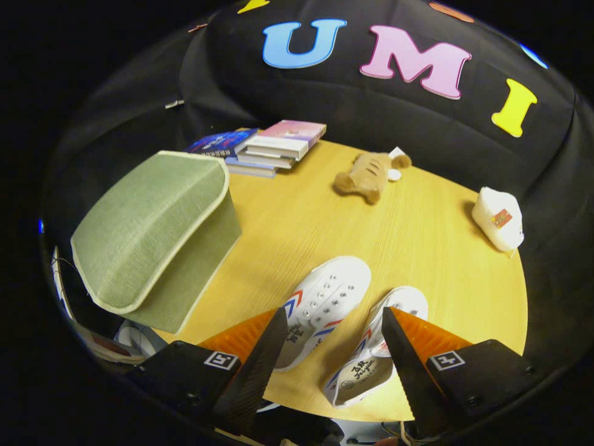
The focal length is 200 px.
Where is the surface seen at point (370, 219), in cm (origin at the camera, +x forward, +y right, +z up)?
(40.6, 15.4, 0.9)

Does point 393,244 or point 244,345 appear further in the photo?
point 393,244

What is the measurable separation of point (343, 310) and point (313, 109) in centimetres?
76.5

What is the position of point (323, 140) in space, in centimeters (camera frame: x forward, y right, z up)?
(71.1, 8.5, 35.8)

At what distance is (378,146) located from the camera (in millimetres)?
667

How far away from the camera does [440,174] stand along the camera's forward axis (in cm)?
62.0

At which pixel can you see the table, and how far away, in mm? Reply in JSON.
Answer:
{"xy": [415, 236], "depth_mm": 364}

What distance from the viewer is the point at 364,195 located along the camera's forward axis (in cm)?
46.5

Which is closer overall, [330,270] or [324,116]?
[330,270]

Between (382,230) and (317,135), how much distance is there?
1.229ft

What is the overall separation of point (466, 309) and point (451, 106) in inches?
27.40

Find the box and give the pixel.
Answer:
(152, 238)

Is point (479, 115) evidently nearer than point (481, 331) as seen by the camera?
No

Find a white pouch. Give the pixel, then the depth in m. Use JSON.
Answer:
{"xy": [499, 220], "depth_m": 0.286}

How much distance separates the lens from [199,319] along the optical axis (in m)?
0.27

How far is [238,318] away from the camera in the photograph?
0.28 meters

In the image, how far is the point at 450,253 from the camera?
0.32m

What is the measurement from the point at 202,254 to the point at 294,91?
727 mm

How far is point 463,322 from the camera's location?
21.4cm

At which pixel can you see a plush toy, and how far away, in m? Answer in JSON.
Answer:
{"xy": [369, 173], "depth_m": 0.445}

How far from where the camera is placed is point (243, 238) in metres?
0.39
